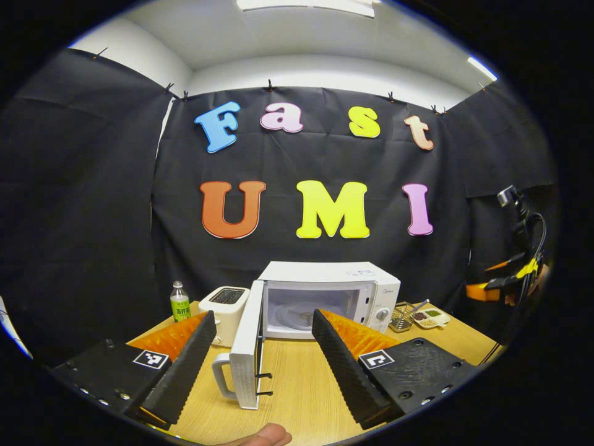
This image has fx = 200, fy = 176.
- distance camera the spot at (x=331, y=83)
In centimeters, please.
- 96.4 cm
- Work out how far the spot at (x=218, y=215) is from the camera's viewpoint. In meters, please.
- 0.838 m
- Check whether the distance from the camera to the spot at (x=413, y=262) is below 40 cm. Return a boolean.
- false
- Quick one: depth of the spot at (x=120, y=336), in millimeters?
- 471 mm
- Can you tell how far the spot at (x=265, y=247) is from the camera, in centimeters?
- 85.6 cm
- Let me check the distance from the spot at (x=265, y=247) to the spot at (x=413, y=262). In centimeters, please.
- 73.8 cm
